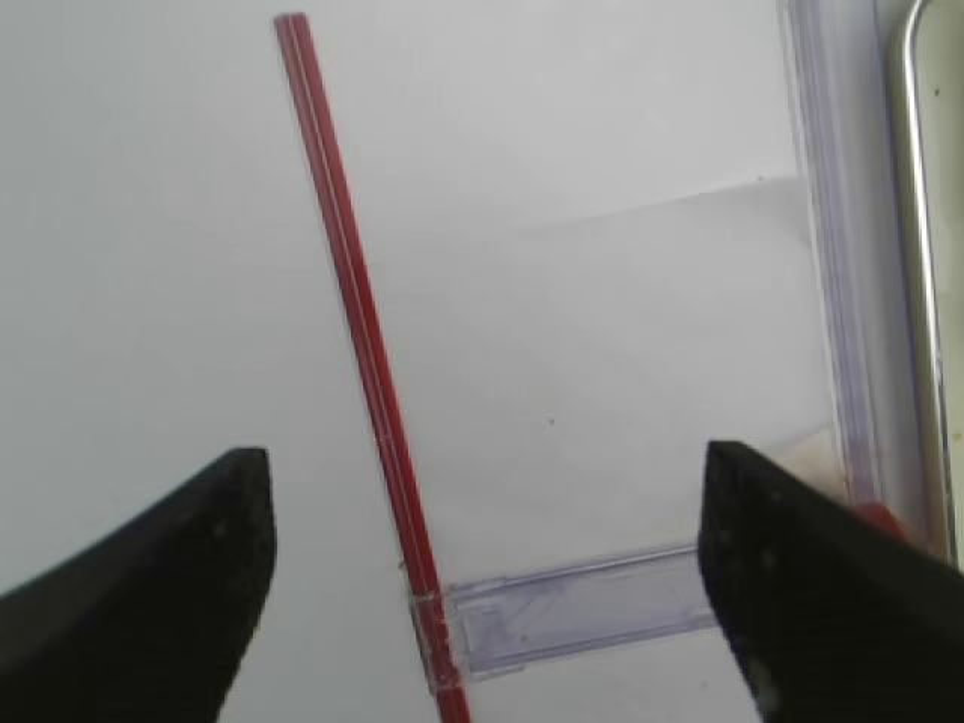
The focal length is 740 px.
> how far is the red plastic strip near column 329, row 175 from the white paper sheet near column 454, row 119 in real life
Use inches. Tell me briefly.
approx 1.8 inches
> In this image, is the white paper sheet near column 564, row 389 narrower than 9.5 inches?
yes
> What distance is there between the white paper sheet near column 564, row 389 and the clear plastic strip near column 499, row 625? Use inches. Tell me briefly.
Around 3.8 inches, point to point.
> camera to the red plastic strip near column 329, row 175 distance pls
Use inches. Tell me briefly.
Roughly 9.9 inches from the viewpoint.
